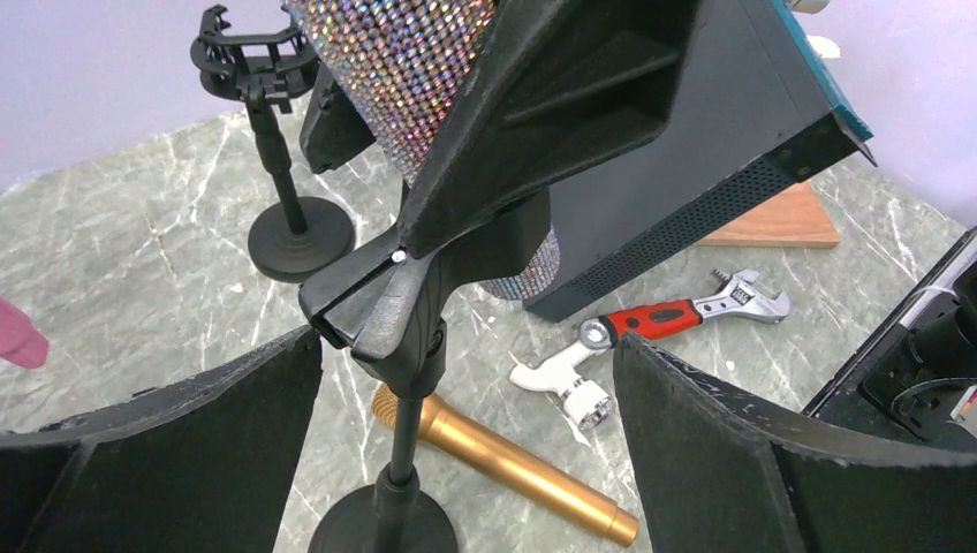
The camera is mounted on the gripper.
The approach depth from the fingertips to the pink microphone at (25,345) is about 85 mm.
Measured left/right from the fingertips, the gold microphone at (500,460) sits 16 mm right.
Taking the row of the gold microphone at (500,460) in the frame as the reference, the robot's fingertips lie above it.
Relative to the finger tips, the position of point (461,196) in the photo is higher.
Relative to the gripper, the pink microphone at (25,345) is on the left.
